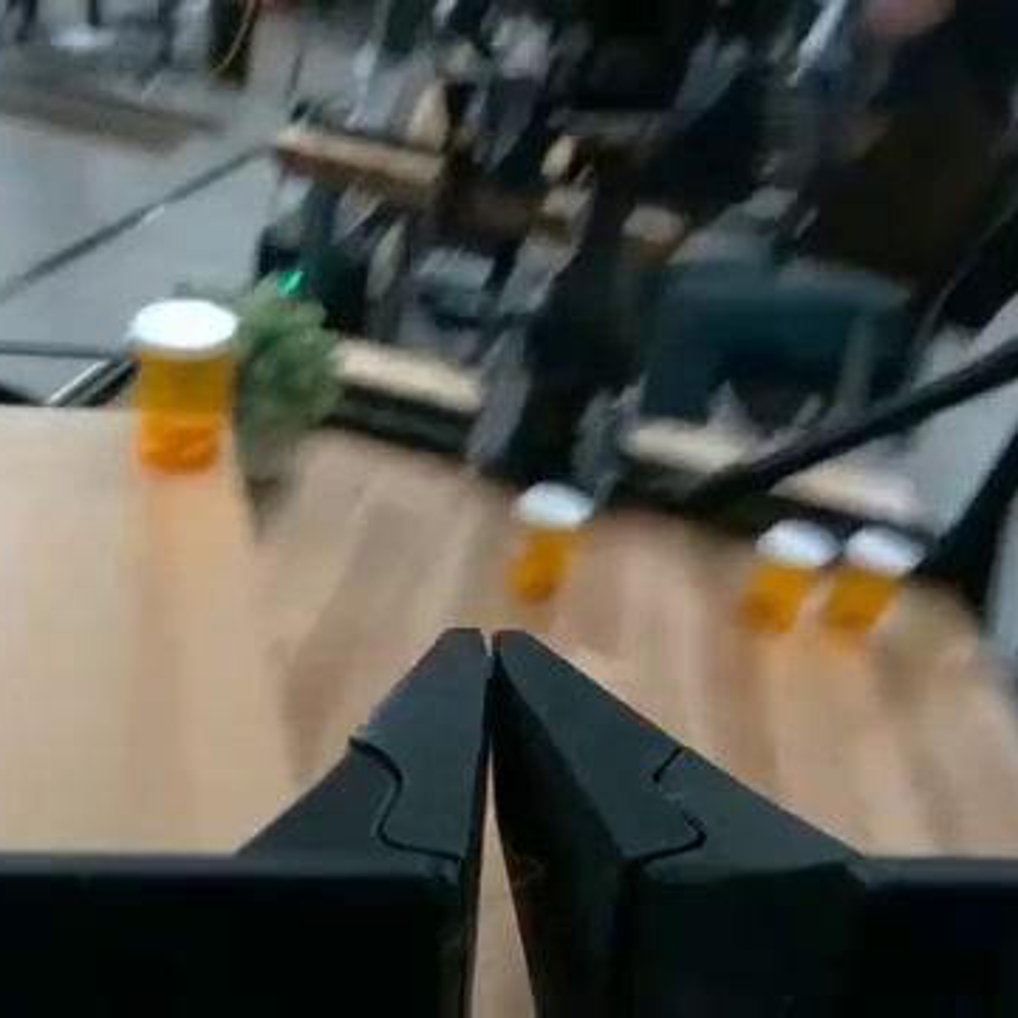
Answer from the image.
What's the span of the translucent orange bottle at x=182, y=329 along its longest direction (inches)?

Approximately 3.1 inches.

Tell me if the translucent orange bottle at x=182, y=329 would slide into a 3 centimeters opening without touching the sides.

no

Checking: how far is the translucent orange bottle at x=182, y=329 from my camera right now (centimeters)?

It's about 40.9 centimeters away.

